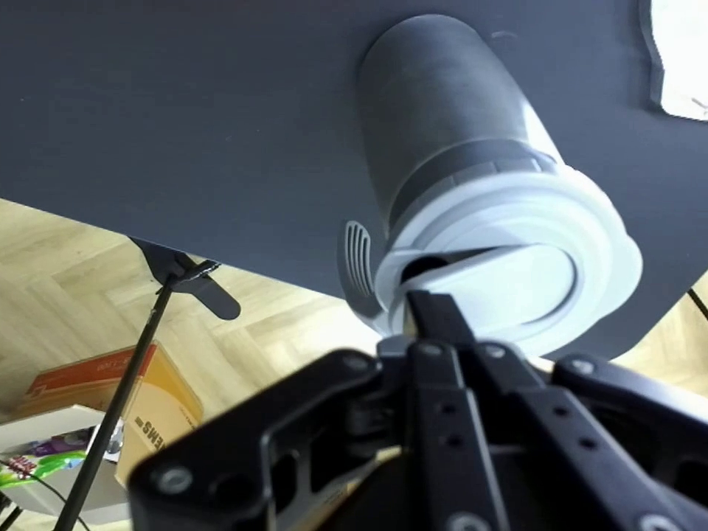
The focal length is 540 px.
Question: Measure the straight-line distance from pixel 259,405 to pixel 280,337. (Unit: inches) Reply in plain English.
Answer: The distance separating pixel 259,405 and pixel 280,337 is roughly 57.7 inches.

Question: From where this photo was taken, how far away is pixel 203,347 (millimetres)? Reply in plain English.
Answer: The camera sees pixel 203,347 at a depth of 1564 millimetres.

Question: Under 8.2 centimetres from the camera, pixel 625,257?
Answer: nope

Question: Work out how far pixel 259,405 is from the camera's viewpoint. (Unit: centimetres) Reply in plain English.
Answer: The distance between the lens and pixel 259,405 is 10.4 centimetres.

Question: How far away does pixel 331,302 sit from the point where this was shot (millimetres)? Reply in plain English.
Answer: Along the camera's viewing axis, pixel 331,302 is 1481 millimetres out.

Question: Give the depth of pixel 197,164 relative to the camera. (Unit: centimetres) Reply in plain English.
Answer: From where the picture was taken, pixel 197,164 is about 42.4 centimetres away.

